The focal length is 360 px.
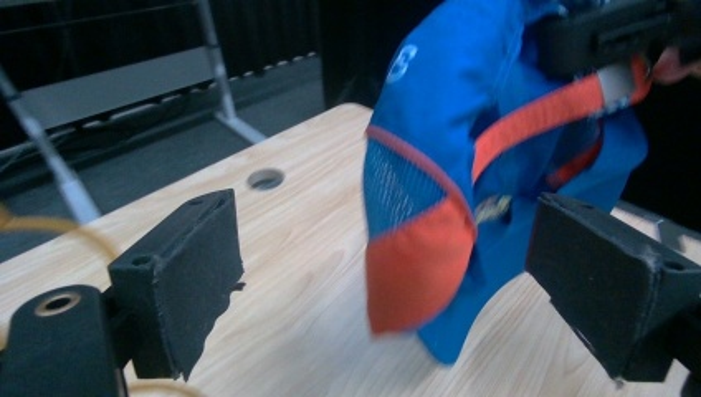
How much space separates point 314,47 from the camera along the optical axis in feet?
8.284

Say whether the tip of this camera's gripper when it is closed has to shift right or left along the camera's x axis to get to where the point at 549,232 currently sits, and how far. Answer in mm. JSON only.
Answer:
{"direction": "right", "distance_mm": 40}

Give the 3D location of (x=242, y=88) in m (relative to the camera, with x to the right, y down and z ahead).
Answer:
(-0.642, -0.661, 2.154)

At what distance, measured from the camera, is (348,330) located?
31.2cm

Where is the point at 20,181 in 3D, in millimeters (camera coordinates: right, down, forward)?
(-1363, -71, 1476)

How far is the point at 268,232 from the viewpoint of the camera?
1.329 feet

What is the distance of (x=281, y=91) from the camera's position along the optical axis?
6.955ft

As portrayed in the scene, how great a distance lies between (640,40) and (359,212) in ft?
1.042

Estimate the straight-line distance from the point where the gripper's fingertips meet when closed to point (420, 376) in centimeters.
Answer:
22.0

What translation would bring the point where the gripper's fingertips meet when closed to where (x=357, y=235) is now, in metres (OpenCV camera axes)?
(-0.001, 0.035, 0.288)

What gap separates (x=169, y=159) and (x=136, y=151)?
20.2 centimetres

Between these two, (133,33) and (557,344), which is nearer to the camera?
(557,344)

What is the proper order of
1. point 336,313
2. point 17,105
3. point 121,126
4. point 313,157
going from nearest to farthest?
point 336,313 → point 313,157 → point 17,105 → point 121,126

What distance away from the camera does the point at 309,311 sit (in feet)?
1.070

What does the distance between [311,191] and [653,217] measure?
40.9 centimetres

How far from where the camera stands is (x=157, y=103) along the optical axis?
6.478ft

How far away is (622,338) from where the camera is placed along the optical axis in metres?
0.067

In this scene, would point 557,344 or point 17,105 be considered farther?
point 17,105

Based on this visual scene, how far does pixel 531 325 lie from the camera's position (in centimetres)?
31.3

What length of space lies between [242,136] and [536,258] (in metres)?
1.749

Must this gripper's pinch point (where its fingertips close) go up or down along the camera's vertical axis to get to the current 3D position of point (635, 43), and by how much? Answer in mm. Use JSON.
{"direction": "up", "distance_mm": 67}

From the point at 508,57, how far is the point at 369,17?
1377 millimetres

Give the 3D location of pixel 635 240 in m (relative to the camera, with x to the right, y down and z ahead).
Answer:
(0.056, 0.008, 0.069)

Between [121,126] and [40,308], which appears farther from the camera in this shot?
[121,126]

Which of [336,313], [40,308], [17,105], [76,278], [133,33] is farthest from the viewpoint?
[133,33]

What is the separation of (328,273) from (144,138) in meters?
1.741

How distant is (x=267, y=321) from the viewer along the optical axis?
0.319 m
